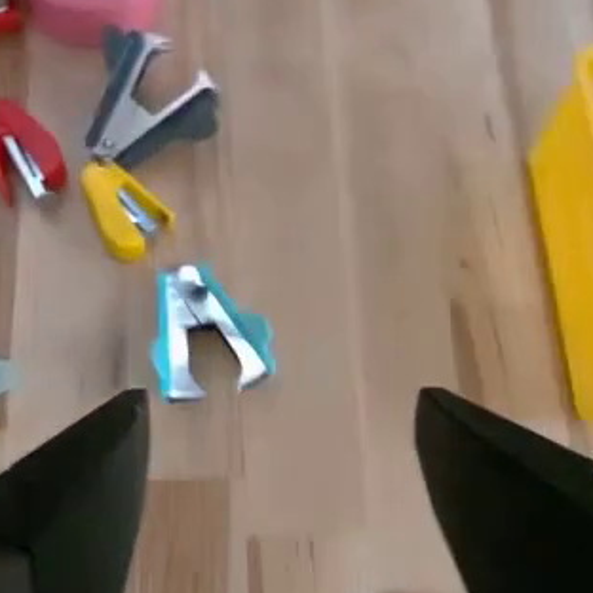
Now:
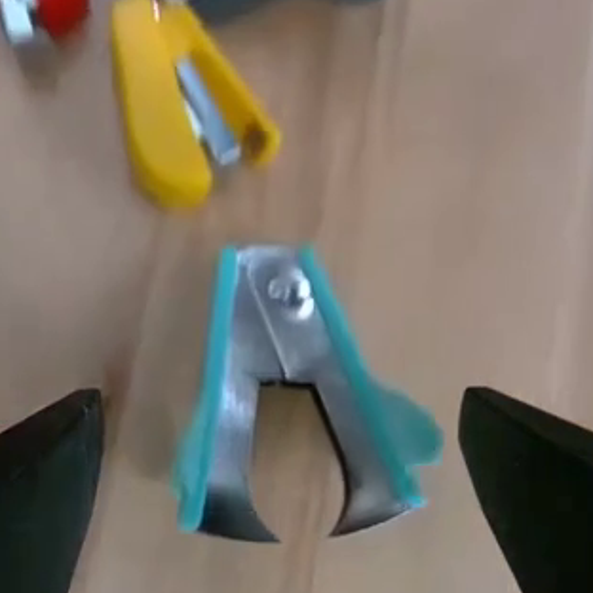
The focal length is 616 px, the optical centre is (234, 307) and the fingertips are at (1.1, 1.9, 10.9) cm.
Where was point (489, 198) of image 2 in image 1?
[294, 217]
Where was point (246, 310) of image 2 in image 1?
[174, 298]
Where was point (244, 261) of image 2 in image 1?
[169, 276]
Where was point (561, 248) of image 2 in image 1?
[338, 233]
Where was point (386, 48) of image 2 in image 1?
[222, 157]
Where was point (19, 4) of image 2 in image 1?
[37, 181]
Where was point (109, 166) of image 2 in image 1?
[93, 247]
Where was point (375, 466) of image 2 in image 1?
[252, 355]
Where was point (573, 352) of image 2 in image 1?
[356, 284]
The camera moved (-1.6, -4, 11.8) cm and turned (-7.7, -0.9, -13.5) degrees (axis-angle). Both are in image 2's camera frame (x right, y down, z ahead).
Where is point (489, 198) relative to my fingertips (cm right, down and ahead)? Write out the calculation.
In image 1: (294, 217)
Lens distortion: small
Corrected for the turn = (294, 217) rotated by (7.7, 0.9, 13.5) degrees = (335, 149)
Parallax in x = 335 - 489 = -154 px
Pixels from centre = 335 - 234 = 101 px
Depth = (focal length * move right - pixels from centre * move ahead) / parallax = (616 * (-1.6) - 101 * 11.8) / (-154) = (-985.6 - 1191.8) / (-154) = -2177.4 / (-154) = 14.1 cm
Right of the camera = (x - centre x) * depth / focal length = (489 - 234) * 14.1 / 616 = 5.8 cm
Down from the camera = (y - centre y) * depth / focal length = (198 - 307) * 14.1 / 616 = -2.5 cm
Offset = (right, down, depth) - fingertips = (5.8, -2.5, 14.1) - (1.1, 1.9, 10.9) = (4.7, -4.4, 3.2) cm
Would the fingertips close on that exact spot? no
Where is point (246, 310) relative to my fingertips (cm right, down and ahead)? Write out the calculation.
In image 1: (174, 298)
Lens distortion: small
Corrected for the turn = (174, 298) rotated by (7.7, 0.9, 13.5) degrees = (197, 203)
Parallax in y = 203 - 310 = -107 px
Pixels from centre = 203 - 307 = -104 px
Depth = (focal length * move down - pixels from centre * move ahead) / parallax = (616 * (-4) - (-104) * 11.8) / (-107) = (-2464 - (-1227.2)) / (-107) = -1236.8 / (-107) = 11.6 cm
Right of the camera = (x - centre x) * depth / focal length = (246 - 234) * 11.6 / 616 = 0.2 cm
Down from the camera = (y - centre y) * depth / focal length = (310 - 307) * 11.6 / 616 = 0.1 cm
Offset = (right, down, depth) - fingertips = (0.2, 0.1, 11.6) - (1.1, 1.9, 10.9) = (-0.9, -1.8, 0.7) cm
Would the fingertips close on that exact spot? maybe
